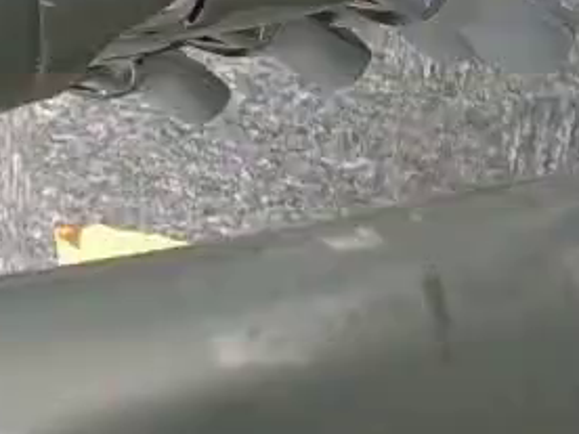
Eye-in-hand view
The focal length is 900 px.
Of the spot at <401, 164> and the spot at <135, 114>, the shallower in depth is the spot at <401, 164>.
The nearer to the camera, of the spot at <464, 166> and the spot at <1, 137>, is the spot at <464, 166>.
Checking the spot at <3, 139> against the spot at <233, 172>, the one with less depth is the spot at <233, 172>.
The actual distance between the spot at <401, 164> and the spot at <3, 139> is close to 45.1 centimetres.
